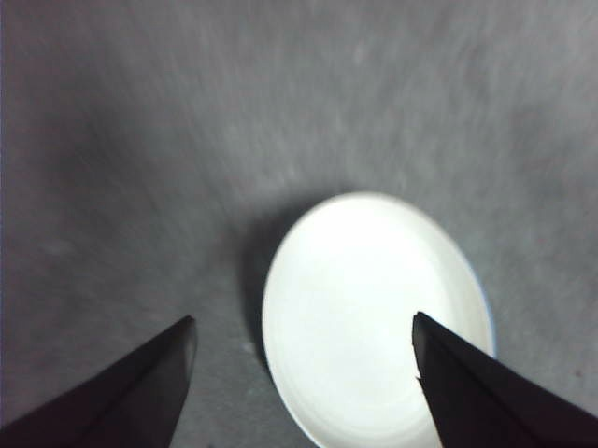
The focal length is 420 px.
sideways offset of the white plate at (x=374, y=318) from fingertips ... 5.4 cm to the right
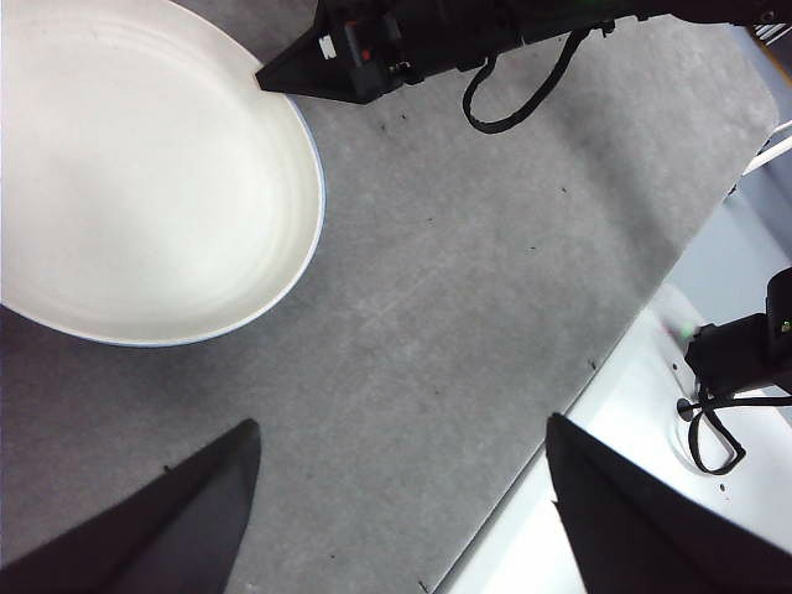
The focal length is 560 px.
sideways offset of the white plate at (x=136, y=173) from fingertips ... 14.2 cm to the left
